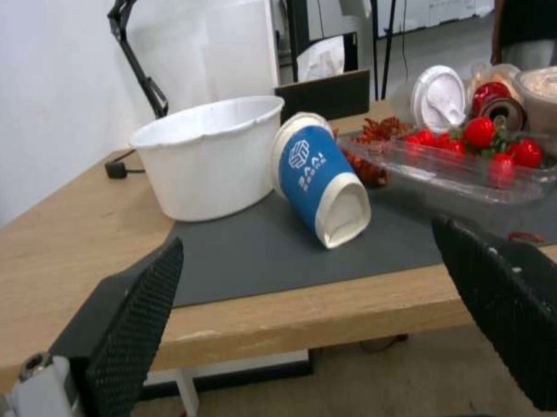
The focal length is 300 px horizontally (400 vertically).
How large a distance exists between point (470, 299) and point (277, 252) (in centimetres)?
22.0

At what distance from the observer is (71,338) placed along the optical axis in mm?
71

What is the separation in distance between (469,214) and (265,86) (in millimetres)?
569

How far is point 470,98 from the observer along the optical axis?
0.509 metres

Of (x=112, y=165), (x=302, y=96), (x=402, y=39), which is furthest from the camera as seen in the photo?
(x=402, y=39)

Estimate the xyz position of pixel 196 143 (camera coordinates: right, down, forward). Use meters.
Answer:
(-0.092, -0.055, 0.342)

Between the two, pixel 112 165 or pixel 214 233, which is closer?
pixel 214 233

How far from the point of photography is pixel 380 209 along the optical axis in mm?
342

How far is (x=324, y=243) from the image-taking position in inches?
11.50

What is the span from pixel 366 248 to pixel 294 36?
756 mm

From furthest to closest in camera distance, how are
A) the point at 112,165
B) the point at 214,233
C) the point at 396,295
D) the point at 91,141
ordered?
the point at 91,141, the point at 112,165, the point at 214,233, the point at 396,295

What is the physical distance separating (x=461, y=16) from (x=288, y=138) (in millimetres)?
2790

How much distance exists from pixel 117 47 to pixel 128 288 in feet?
2.792

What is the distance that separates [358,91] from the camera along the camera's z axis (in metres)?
0.713

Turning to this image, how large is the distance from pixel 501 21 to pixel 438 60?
1634 mm

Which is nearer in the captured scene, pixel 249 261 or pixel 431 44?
pixel 249 261

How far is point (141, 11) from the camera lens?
29.47 inches

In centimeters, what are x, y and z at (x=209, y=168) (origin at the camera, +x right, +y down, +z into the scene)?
(-8.1, -3.5, 35.8)

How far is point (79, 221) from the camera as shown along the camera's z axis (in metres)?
0.477

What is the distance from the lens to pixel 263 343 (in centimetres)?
23.5

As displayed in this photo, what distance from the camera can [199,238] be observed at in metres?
0.359

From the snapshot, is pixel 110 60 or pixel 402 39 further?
pixel 402 39

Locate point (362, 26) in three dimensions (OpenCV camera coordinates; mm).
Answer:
(704, -1141, 2522)
